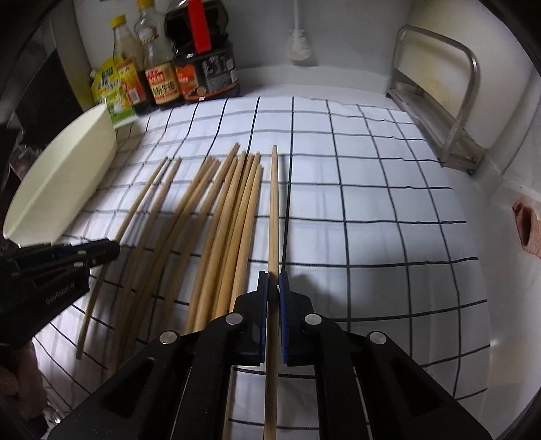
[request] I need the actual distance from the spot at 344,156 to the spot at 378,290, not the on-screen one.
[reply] ~13.6 cm
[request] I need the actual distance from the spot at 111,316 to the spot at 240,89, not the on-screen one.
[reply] ~39.9 cm
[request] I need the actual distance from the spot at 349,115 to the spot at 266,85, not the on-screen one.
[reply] ~19.3 cm
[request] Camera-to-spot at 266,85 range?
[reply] ~32.2 cm
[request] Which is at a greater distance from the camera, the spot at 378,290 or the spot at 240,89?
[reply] the spot at 240,89
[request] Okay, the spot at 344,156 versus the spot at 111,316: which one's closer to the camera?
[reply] the spot at 111,316
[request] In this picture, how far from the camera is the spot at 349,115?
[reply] ~22.5 cm
